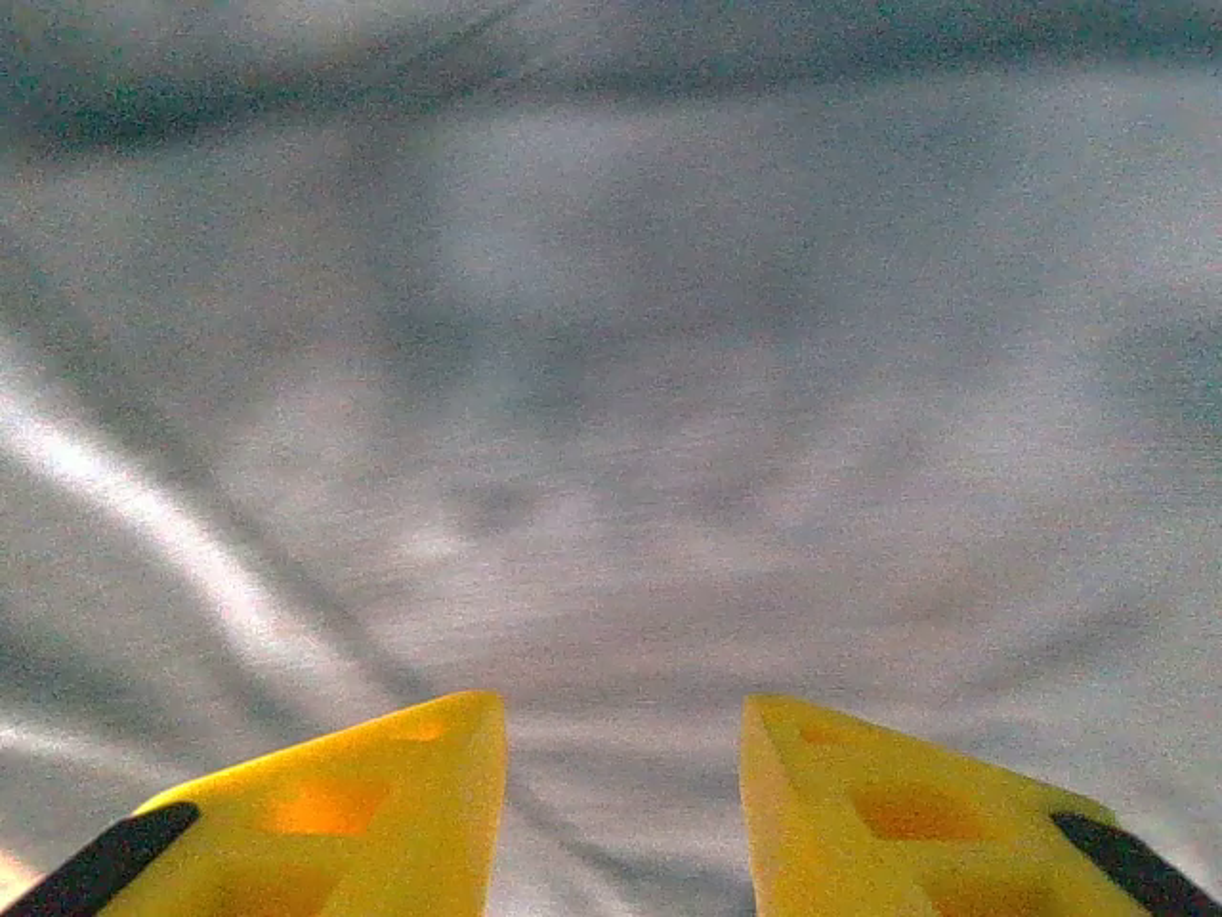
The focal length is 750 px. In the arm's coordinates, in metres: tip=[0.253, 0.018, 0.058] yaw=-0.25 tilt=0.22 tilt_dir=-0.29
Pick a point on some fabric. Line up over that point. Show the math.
Fabric: at (625, 367)
Where the gripper would land: (565, 525)
Offset right in the image ≈ 0.012 m
Offset up in the image ≈ 0.030 m
Image right, in the arm's axes = (cos(yaw), sin(yaw)) = (cos(-0.25), sin(-0.25)) = (0.969, -0.247)
Image up, in the arm's axes = (-sin(yaw), cos(yaw)) = (0.247, 0.969)
Move = offset right × image right + offset up × image up = 0.012 × (0.969, -0.247) + 0.030 × (0.247, 0.969) = (0.019, 0.026) m
Goal = tip + move = (0.253, 0.018) + (0.019, 0.026) = (0.272, 0.044) m
Length of the move = √(0.019² + 0.026²) = 0.032 m
Lined up before moving (within 0.02 m)? 0.032 ≥ 0.02, so no
